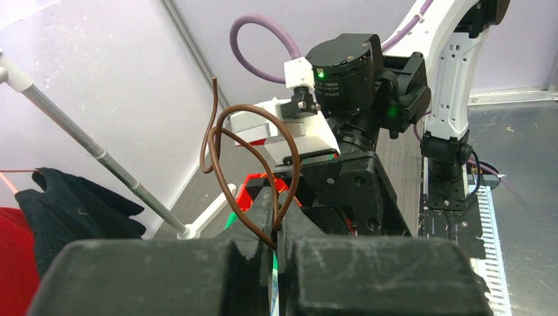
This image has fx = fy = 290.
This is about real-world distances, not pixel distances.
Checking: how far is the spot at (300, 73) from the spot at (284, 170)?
0.080 meters.
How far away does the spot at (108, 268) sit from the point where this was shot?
0.032 meters.
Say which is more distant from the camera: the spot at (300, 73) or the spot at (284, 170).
The spot at (284, 170).
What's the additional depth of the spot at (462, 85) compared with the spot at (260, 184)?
0.247 meters.
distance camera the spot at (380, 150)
0.777 meters.
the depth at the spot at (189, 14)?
0.909 meters.
